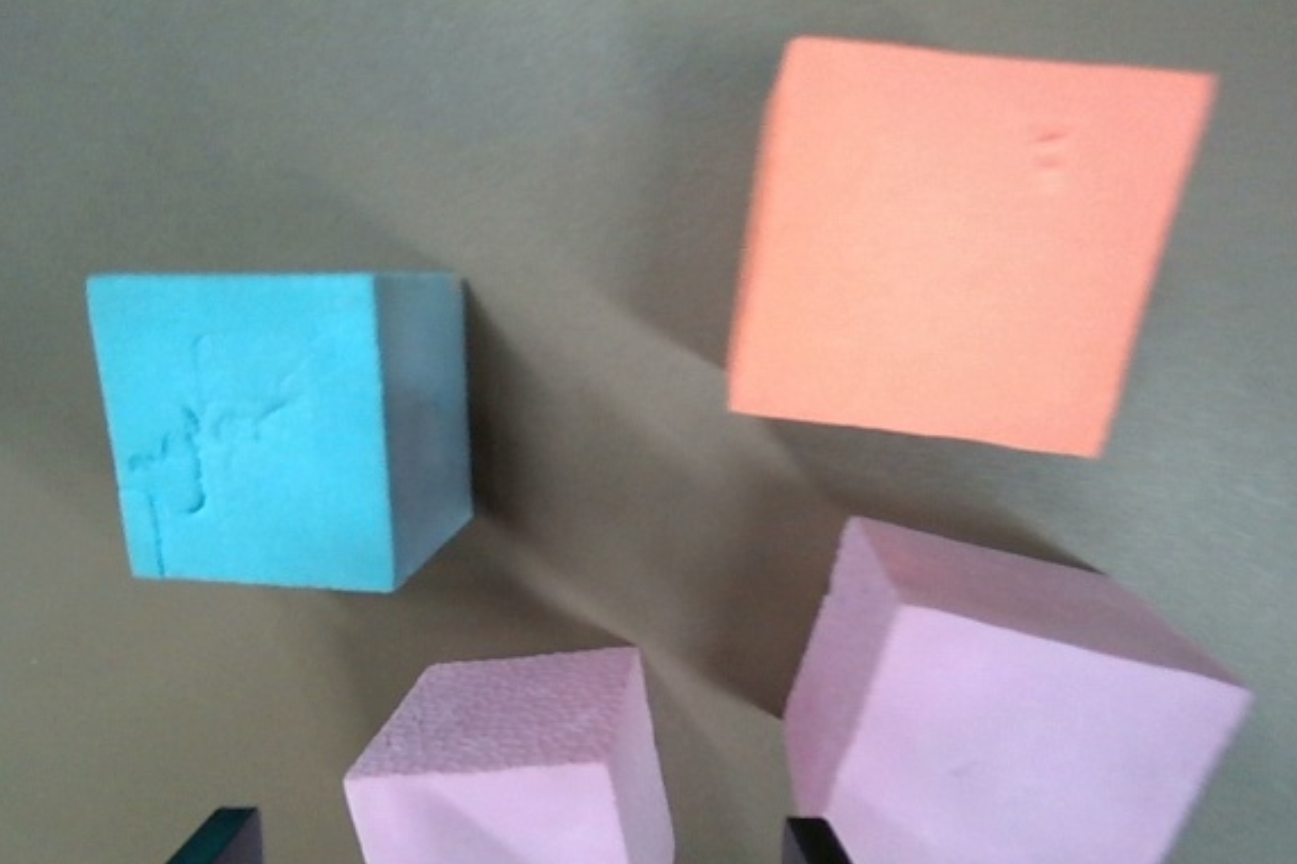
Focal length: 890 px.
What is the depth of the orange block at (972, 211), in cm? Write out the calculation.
Real size ≈ 5.8 cm
Opposite edges: (945, 434), (992, 58)
Size in the image = sqrt((992 - 945)^2 + (434 - 58)^2) = 379 px
Depth = focal length * real size / size in the image = 890 * 5.8 / 379 = 13.6 cm
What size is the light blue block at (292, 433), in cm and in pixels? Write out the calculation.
Real size ≈ 7.8 cm
Opposite edges: (110, 433), (468, 433)
Size in the image = 468 - 110 = 358 px
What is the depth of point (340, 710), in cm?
25.4
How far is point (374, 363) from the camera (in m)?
0.164
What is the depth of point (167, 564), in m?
0.183
